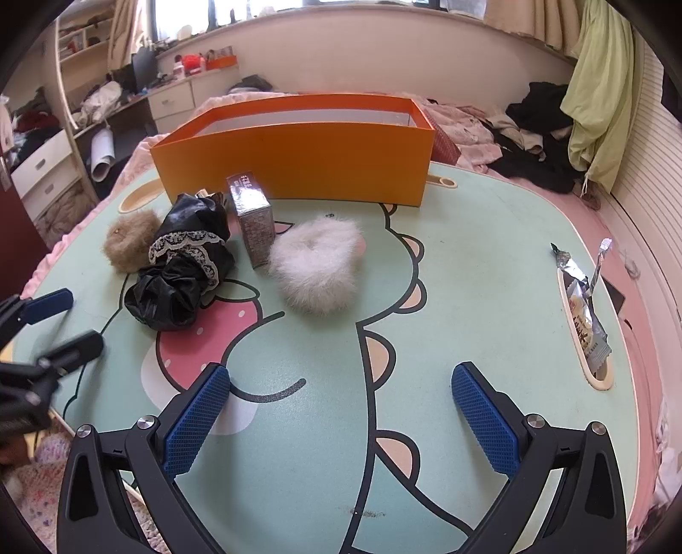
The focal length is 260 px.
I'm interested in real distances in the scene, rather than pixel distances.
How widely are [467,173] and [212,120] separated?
1.004 feet

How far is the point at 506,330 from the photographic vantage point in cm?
13.1

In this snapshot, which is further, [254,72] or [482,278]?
[254,72]

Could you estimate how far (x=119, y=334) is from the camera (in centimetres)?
12.8

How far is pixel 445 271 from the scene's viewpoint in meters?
0.159

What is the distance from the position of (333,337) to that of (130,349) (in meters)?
0.126

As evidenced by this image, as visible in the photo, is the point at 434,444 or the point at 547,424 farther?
the point at 434,444

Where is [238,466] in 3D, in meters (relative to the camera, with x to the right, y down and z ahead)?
(-0.044, 0.075, 0.090)

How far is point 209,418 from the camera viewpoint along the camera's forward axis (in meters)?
0.088

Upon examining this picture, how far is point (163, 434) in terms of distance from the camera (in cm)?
6.0

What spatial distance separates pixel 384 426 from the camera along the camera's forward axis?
103mm

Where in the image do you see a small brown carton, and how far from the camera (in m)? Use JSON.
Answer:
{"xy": [256, 217], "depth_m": 0.137}

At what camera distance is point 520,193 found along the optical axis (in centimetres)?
23.3

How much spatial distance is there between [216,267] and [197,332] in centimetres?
3.8

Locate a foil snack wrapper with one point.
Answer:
(586, 307)

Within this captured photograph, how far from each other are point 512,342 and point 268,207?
15.6 centimetres

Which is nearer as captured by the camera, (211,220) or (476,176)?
(211,220)

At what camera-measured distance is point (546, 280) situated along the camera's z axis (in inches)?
6.07

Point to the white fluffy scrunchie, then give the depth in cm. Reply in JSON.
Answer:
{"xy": [318, 266], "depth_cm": 12.2}

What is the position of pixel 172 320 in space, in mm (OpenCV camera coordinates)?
(-82, 14, 111)
